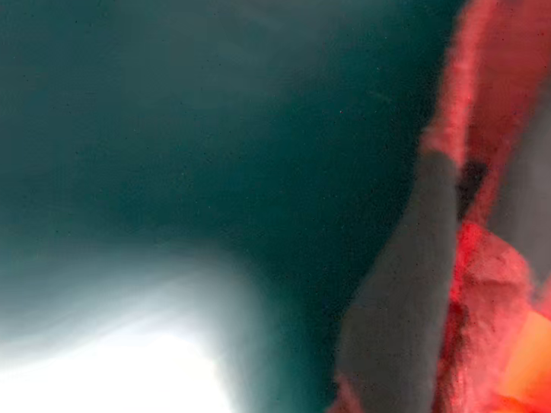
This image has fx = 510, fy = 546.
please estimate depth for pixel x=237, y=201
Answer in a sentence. I'd estimate 4.5 inches.
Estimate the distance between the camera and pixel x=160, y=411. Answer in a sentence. It's roughly 4.9 inches from the lens.
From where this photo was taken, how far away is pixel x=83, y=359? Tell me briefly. Roughly 4.5 inches.
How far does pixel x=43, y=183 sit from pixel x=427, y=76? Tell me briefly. Looks like 3.2 inches.
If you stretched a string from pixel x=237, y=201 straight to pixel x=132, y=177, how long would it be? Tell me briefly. Just about 0.8 inches.
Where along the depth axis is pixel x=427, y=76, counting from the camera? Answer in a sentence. It's about 4.7 inches away.
